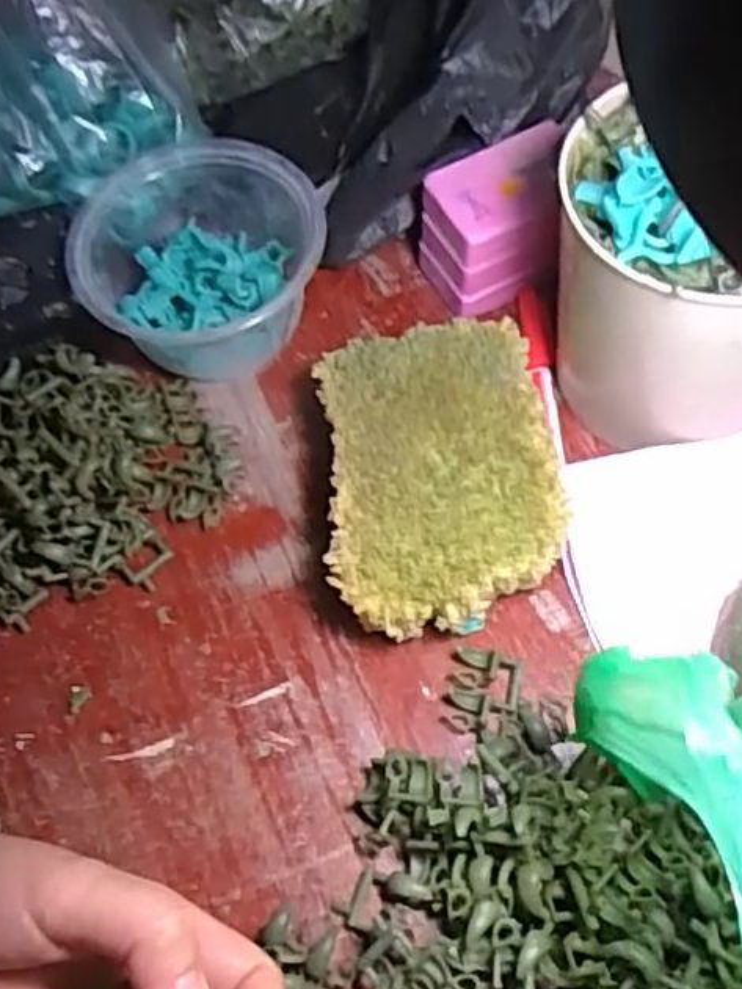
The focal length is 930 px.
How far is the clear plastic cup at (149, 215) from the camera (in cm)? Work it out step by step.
Endpoints: (65, 248), (325, 248)
True size ≈ 12.5 cm
Apparent size = 325 − 65 = 260 px
Distance from the camera = focal length × true size / apparent size = 930 × 12.5 / 260 = 44.7 cm
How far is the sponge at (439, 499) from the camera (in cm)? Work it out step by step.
Endpoints: (445, 321), (443, 631)
True size ≈ 13.4 cm
Apparent size = √((445 − 443)² + (631 − 321)²) = 310 px
Distance from the camera = focal length × true size / apparent size = 930 × 13.4 / 310 = 40.2 cm
